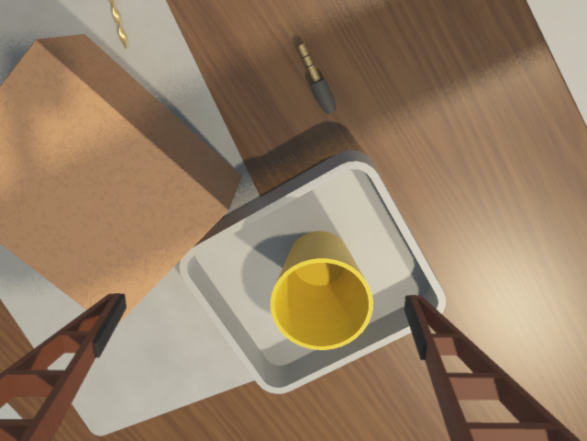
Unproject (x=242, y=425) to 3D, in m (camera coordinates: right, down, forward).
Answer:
(-0.049, 0.196, 0.553)

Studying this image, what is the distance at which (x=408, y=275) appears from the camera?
1.611 feet

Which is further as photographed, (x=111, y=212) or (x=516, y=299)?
(x=516, y=299)

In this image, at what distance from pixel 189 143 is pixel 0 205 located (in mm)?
134

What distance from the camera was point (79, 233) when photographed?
1.299 ft

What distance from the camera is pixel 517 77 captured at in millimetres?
437

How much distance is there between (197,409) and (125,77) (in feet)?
1.015

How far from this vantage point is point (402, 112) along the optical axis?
0.448 m

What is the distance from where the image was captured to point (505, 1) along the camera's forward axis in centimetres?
41.9

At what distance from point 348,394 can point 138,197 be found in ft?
0.917

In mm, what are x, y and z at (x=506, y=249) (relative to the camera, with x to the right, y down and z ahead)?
(179, 24, 485)

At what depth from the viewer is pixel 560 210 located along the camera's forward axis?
18.59 inches

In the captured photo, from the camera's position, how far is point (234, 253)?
1.600 feet

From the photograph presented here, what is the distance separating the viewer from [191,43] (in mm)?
434

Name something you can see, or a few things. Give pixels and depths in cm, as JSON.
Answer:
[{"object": "cup", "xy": [321, 294], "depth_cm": 48.0}, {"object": "box", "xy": [85, 174], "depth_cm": 38.1}, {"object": "tray", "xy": [265, 246], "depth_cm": 48.5}, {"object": "plug", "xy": [318, 83], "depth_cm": 42.9}]

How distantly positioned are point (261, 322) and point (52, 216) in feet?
0.660

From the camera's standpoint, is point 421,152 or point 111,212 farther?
point 421,152

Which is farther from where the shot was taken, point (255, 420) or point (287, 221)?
point (255, 420)
